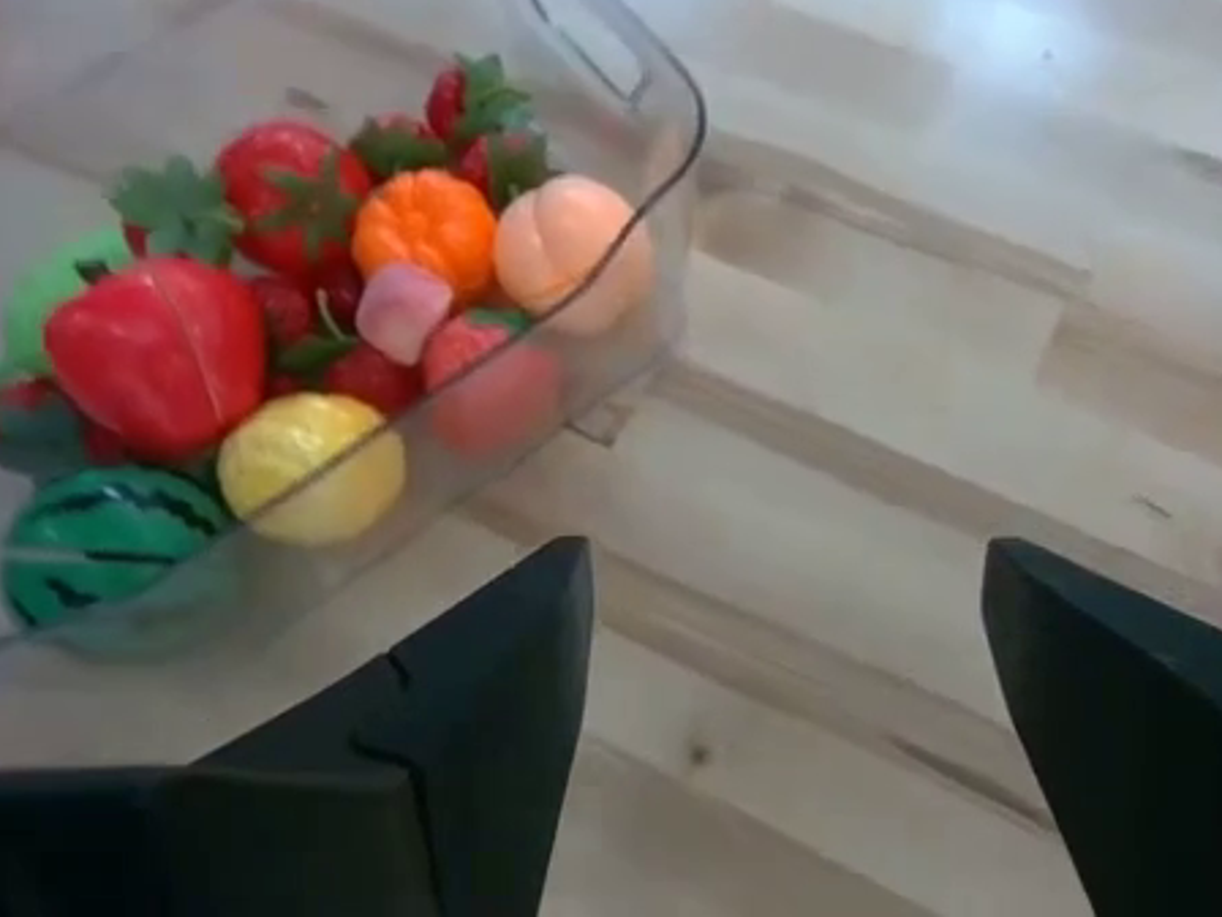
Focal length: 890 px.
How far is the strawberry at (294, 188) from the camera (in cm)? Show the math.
Physical size ≈ 5.2 cm
Endpoints: (257, 262), (323, 131)
Size in the image = √((323 - 257)² + (262 - 131)²) = 147 px
Depth = focal length · physical size / size in the image = 890 · 5.2 / 147 = 31.5 cm
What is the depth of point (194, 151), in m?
0.37
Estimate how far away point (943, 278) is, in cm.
34.2
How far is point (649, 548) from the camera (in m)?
0.30
